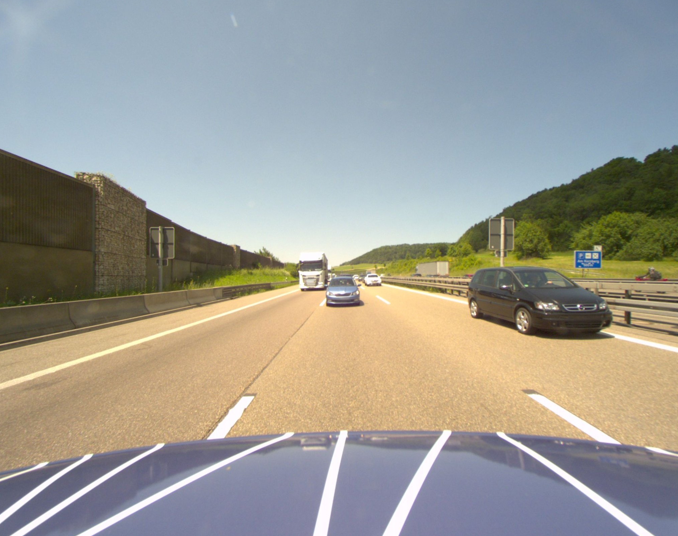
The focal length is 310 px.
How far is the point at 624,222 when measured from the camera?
212 feet

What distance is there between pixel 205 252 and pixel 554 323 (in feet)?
103

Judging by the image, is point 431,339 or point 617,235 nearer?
point 431,339

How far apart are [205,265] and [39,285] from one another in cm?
2163

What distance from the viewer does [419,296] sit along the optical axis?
20.8m

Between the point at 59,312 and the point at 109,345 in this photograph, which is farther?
the point at 59,312

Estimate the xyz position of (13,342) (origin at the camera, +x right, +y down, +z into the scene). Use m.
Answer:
(-8.02, 1.85, 7.62)

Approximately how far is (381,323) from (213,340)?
5.18 meters

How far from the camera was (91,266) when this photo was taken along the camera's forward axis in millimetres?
12835

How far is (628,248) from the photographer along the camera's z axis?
60.2 metres

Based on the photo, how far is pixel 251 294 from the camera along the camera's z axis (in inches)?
1050

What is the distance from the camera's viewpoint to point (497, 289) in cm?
907

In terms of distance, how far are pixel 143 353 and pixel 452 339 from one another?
7.31 m

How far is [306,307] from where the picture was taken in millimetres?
15765

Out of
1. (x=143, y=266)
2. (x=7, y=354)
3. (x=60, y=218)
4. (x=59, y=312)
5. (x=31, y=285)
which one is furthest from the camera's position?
(x=143, y=266)

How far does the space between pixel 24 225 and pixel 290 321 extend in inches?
358

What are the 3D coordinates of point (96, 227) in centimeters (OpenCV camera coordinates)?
(-1027, -170, 1324)

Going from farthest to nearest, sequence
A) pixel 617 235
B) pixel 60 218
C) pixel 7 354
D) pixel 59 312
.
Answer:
1. pixel 617 235
2. pixel 60 218
3. pixel 59 312
4. pixel 7 354

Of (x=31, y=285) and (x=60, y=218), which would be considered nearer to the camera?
(x=31, y=285)

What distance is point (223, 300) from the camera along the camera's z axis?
67.1 feet

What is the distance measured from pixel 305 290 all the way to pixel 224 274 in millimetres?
9499

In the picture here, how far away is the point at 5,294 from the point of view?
948 cm

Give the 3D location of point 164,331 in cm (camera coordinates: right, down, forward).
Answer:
(-559, 206, 985)
